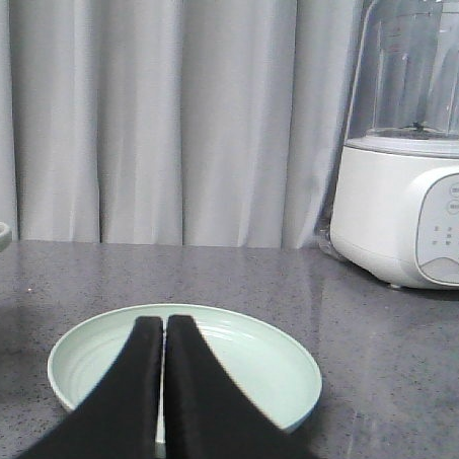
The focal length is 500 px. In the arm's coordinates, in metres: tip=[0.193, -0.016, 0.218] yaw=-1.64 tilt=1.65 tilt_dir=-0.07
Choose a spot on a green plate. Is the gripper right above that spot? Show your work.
Green plate: pixel (248, 359)
Going straight down, the gripper lands: below the image
Gap right in the image ~ 0.076 m
Gap up in the image ~ 0.261 m
Image right, in the arm's axes = (cos(yaw), sin(yaw)) = (cos(-1.64), sin(-1.64)) = (-0.069, -0.998)
Image up, in the arm's axes = (-sin(yaw), cos(yaw)) = (0.998, -0.069)
Move = gap right * image right + gap up * image up = 0.076 * (-0.069, -0.998) + 0.261 * (0.998, -0.069) = (0.255, -0.094) m
Target = tip + move = (0.193, -0.016) + (0.255, -0.094) = (0.448, -0.110) m
Length of the move = sqrt(0.255**2 + (-0.094)**2) = 0.272 m
Lined up (within 0.02 m)? 0.272 >= 0.02, so no
